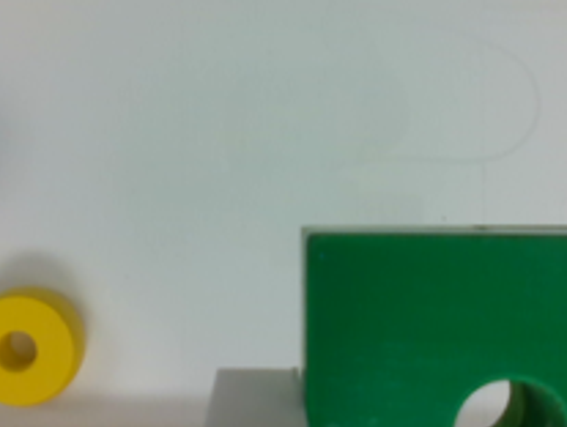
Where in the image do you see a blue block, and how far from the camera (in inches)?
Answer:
not in frame
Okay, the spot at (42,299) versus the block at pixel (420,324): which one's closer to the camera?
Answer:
the block at pixel (420,324)
